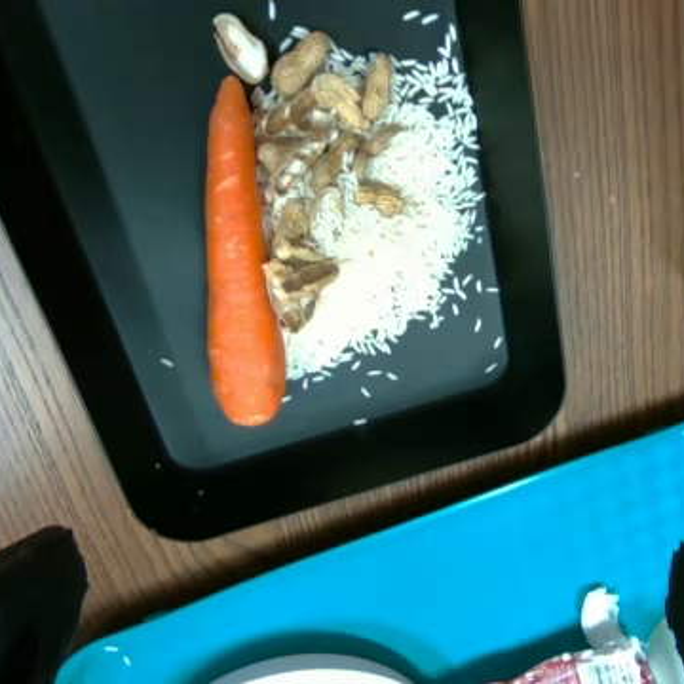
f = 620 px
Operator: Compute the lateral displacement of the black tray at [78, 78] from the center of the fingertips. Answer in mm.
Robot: left 110mm
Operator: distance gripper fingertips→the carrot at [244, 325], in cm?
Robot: approximately 16.1cm
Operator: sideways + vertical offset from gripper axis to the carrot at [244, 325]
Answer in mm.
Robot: left 52mm and down 28mm
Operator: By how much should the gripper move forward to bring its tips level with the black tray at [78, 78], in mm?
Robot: approximately 175mm
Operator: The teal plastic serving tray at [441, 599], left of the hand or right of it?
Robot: right
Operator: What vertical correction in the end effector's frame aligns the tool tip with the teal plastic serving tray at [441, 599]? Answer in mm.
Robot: down 208mm
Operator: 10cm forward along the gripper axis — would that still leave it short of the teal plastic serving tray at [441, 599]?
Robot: yes
